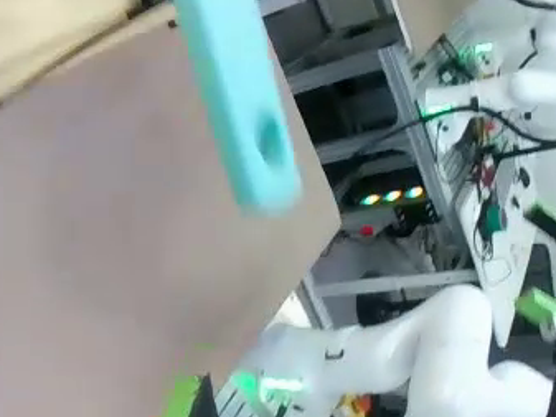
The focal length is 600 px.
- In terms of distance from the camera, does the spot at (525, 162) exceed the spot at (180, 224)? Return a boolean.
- True
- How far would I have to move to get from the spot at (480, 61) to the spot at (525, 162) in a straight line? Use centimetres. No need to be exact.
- ~76 cm.
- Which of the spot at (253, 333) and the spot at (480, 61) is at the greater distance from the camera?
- The spot at (480, 61).
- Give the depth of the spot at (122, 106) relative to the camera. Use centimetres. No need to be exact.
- ~69 cm.
